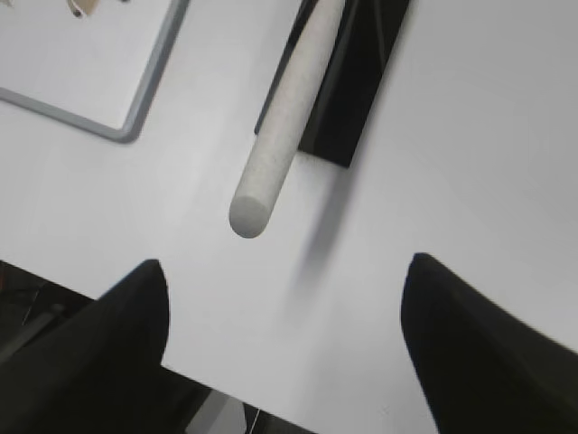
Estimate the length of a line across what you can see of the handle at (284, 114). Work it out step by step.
Actual size ≈ 1.8 cm
Edges: (269, 108), (306, 123)
Size in the image = √((306 − 269)² + (123 − 108)²) = 40 px
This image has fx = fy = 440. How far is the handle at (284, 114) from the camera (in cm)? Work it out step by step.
Depth = focal length × actual size ÷ size in the image = 440 × 1.8 ÷ 40 = 19.8 cm
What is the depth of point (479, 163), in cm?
34.0
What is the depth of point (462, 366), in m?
0.088
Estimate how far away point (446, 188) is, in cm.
33.9
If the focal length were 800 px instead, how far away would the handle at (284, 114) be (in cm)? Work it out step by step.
Depth = focal length × actual size ÷ size in the image = 800 × 1.8 ÷ 40 = 36.0 cm
